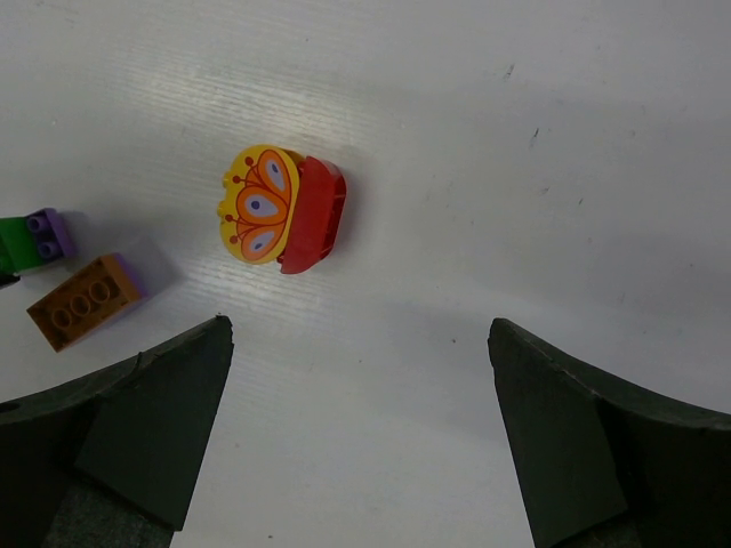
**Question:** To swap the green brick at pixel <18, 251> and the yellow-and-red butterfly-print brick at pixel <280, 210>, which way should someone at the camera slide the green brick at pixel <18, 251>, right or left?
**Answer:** right

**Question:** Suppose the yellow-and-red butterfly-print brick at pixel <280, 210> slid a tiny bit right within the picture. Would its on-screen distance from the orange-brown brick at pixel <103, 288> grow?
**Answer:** yes

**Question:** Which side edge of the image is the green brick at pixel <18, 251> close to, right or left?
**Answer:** left

